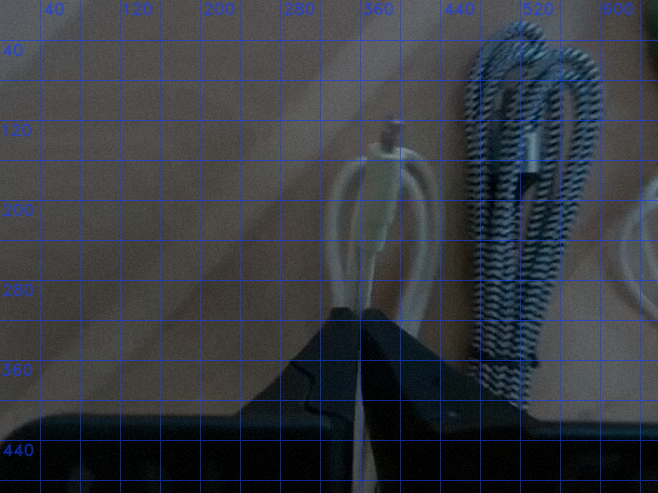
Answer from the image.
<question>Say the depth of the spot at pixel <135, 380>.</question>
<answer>105 mm</answer>
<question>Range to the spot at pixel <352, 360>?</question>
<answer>77 mm</answer>
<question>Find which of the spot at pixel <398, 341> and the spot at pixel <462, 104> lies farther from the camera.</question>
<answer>the spot at pixel <462, 104></answer>
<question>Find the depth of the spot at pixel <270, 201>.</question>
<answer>111 mm</answer>
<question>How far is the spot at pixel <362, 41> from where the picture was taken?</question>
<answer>114 mm</answer>
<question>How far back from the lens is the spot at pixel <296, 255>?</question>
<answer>114 mm</answer>
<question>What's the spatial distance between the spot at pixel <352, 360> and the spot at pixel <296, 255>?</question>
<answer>43 mm</answer>
